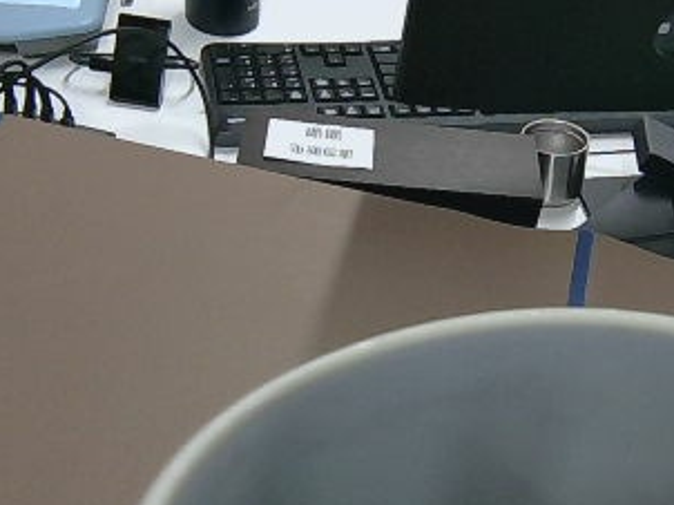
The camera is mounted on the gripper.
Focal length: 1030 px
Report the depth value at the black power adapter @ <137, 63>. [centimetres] roughly 87.2 cm
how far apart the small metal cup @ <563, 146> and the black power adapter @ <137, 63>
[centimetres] roughly 36.6 cm
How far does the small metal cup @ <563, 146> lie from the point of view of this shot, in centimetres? roughly 84.8 cm
